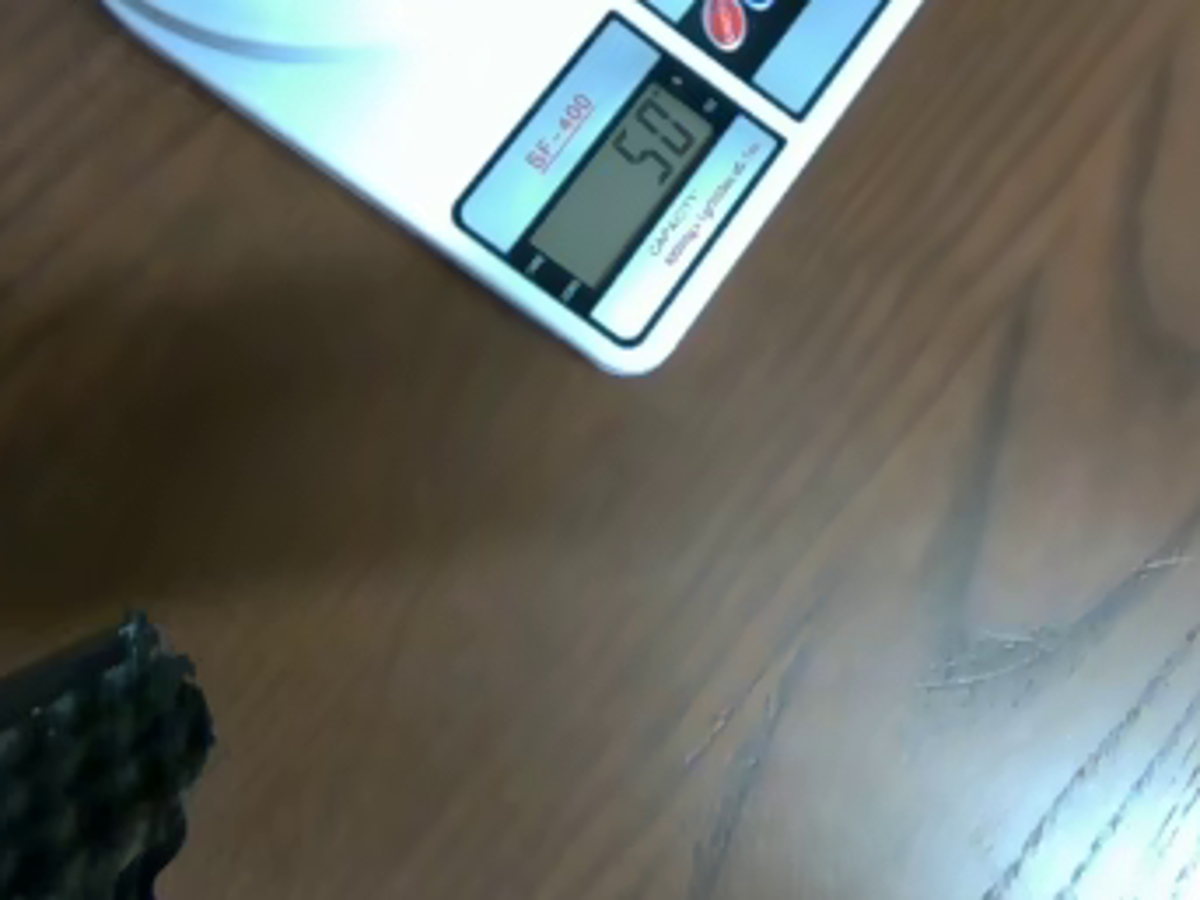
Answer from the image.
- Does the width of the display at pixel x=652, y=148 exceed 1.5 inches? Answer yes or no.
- no
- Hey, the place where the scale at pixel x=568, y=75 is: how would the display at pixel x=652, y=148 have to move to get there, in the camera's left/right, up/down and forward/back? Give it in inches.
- left: 0.8 inches, up: 0.7 inches, back: 0.1 inches
